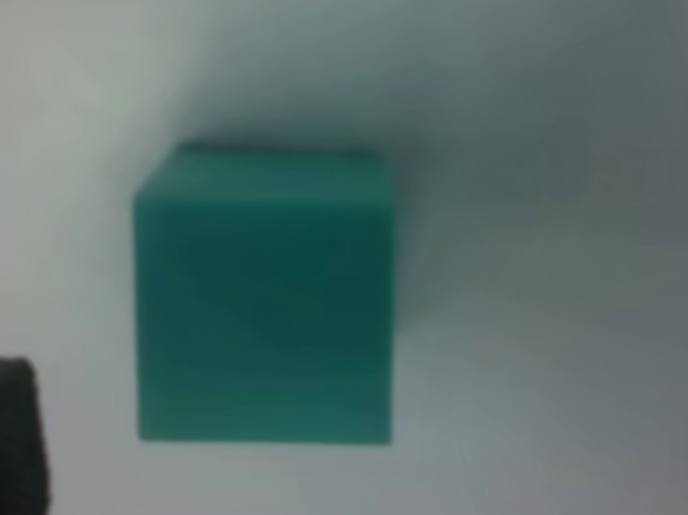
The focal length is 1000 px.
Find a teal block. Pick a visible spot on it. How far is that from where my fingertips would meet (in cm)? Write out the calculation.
Where the fingertips would meet: at (347, 394), depth ≈ 12.0 cm
Teal block: at (266, 294), depth ≈ 15.3 cm
Forward = object depth - fingertip depth = 15.3 - 12.0 = 3.3 cm
Right of the fingertips ≈ -1.2 cm
Down from the fingertips ≈ -0.7 cm
Total distance = sqrt(forward^2 + right^2 + down^2) = sqrt(3.3^2 + (-1.2)^2 + (-0.7)^2) = 3.6 cm
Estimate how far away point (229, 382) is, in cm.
15.6
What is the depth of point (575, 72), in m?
0.182
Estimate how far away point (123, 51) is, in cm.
18.2
